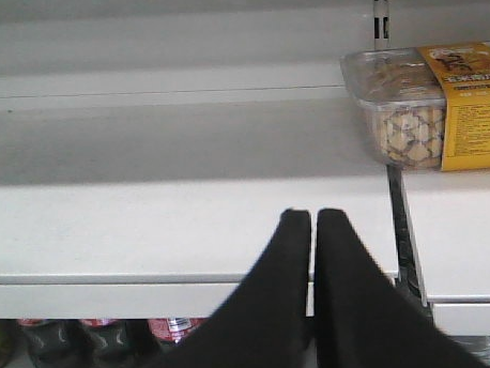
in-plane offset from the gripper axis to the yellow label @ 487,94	Right 159 millimetres / down 86 millimetres
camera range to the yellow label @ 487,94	483 millimetres
